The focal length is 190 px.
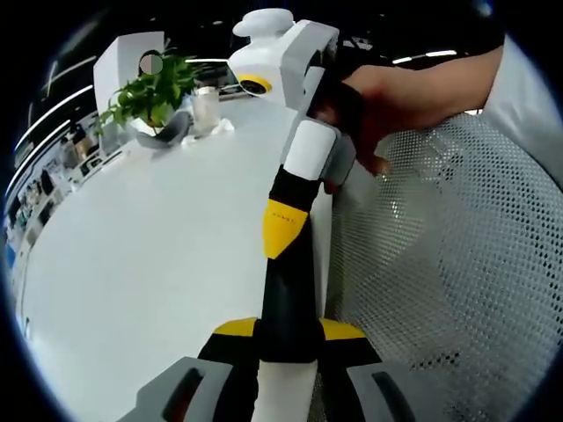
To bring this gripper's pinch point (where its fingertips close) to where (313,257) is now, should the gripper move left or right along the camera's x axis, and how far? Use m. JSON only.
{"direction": "right", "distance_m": 0.022}

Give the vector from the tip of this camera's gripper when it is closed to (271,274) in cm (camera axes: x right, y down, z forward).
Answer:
(-1.2, -1.4, 0.9)

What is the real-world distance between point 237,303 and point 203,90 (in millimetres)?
517

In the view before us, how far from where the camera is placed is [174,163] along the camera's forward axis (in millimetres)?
322

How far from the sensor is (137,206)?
0.746 feet

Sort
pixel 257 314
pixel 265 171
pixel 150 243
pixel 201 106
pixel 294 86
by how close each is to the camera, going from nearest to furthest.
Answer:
pixel 294 86 → pixel 257 314 → pixel 150 243 → pixel 265 171 → pixel 201 106

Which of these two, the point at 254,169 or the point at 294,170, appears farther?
the point at 254,169

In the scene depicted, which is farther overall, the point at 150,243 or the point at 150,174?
the point at 150,174

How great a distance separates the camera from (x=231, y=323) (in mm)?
97

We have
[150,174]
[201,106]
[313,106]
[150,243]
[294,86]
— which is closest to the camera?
[313,106]

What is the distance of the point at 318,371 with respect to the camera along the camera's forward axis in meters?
0.090

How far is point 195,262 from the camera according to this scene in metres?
0.159

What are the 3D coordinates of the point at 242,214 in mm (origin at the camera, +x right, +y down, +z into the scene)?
(-56, -12, 204)

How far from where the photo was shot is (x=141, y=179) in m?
0.292

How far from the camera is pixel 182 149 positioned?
0.385 m

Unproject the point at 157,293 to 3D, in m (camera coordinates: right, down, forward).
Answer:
(-0.125, 0.063, 0.133)

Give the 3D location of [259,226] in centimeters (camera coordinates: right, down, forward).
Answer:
(-3.4, 0.1, 19.1)

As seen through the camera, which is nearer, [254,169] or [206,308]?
[206,308]

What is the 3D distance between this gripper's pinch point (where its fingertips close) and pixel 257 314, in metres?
0.028

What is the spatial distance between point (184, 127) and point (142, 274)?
0.462m

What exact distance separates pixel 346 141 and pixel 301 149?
2.9 cm

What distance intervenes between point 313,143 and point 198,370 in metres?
0.113

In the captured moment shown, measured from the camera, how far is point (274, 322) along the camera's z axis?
4.30 inches

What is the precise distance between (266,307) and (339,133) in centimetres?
11.6

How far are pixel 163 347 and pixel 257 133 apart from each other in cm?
45.4

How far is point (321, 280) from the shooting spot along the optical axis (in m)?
0.144

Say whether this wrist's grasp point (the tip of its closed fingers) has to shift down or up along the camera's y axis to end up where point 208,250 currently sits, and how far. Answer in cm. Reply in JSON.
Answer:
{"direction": "up", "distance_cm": 2.7}
